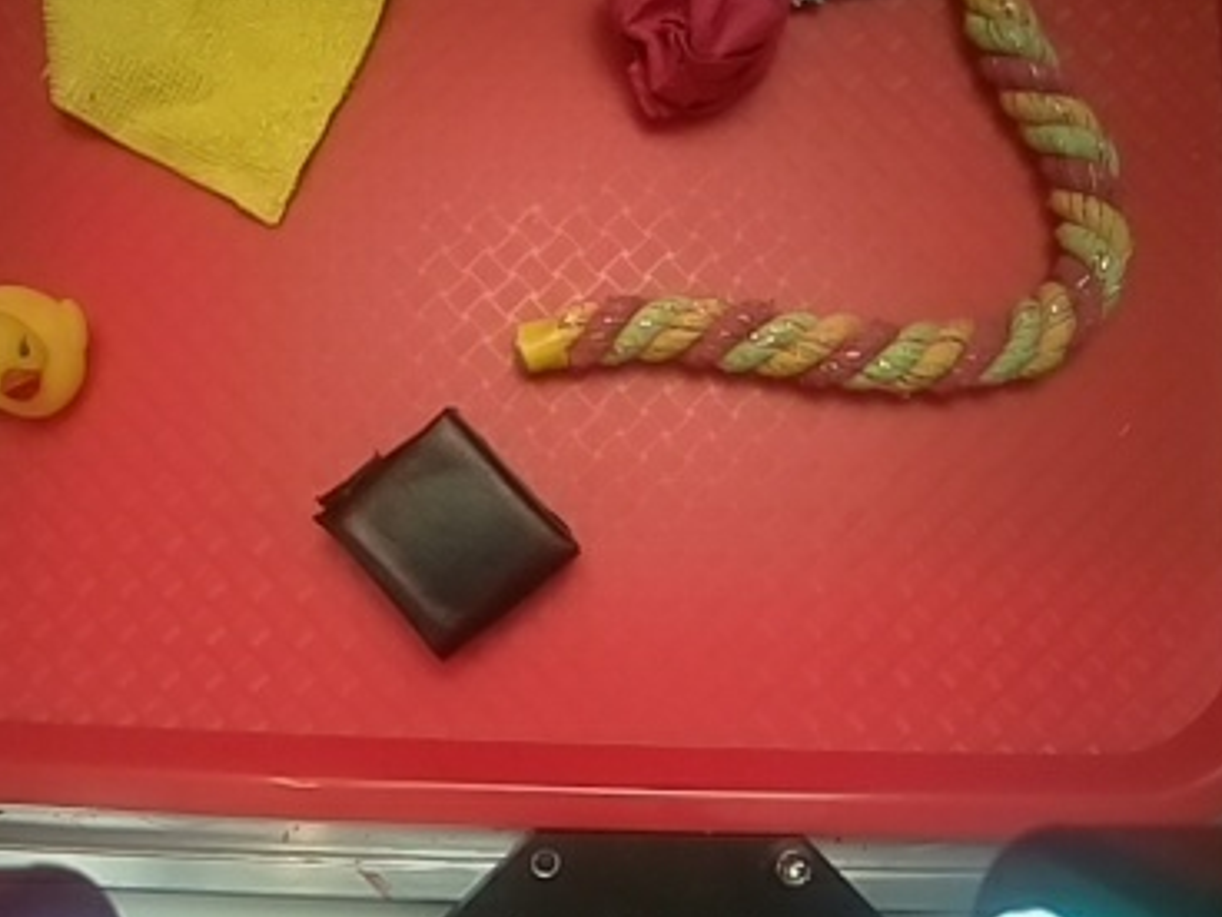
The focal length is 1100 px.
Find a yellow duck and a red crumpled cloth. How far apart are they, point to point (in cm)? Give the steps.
Yellow duck: pixel (24, 353), depth ≈ 26.6 cm
Red crumpled cloth: pixel (692, 8), depth ≈ 25.9 cm
Difference across the image ≈ 18.2 cm
Depth difference = 26.6 − 25.9 = 0.7 cm
Total distance = √(difference across the image² + depth difference²) = √(18.2² + 0.7²) = 18.2 cm
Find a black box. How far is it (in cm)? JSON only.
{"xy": [449, 529], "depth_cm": 26.1}
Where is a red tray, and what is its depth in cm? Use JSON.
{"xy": [848, 676], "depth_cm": 27.9}
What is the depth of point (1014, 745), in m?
0.277
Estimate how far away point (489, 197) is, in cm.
28.9
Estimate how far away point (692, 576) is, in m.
0.281
